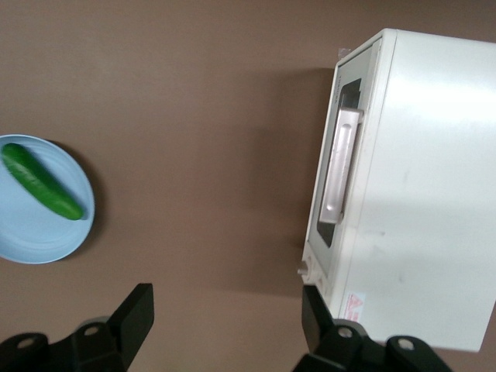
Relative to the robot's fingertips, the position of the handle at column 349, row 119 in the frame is higher.
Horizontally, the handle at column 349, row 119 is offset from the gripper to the right.
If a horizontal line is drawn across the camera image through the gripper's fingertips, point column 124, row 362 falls below it.
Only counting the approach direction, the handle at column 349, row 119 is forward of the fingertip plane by 19.1 centimeters.
